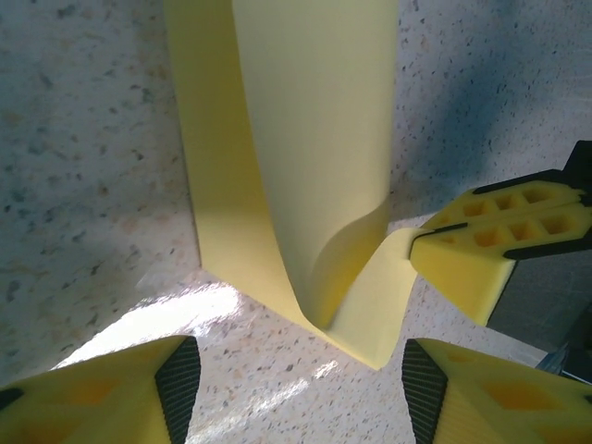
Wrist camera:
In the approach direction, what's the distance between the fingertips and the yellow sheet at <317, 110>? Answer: About 2.4 inches
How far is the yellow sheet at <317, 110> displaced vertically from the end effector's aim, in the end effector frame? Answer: 2.0 inches up
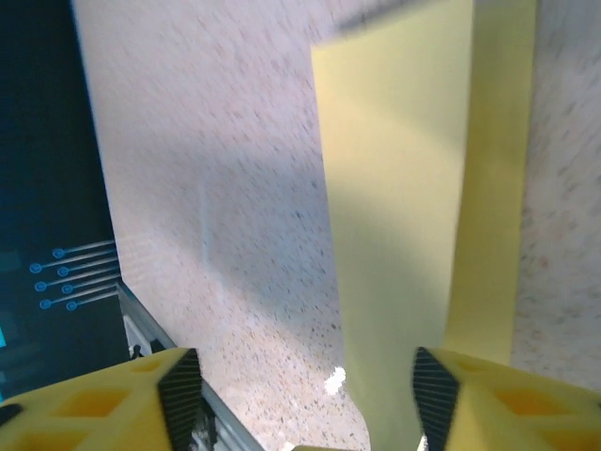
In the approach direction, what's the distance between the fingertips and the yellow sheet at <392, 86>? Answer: About 4.2 inches
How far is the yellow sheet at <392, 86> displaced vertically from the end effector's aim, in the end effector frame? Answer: 2.2 inches up
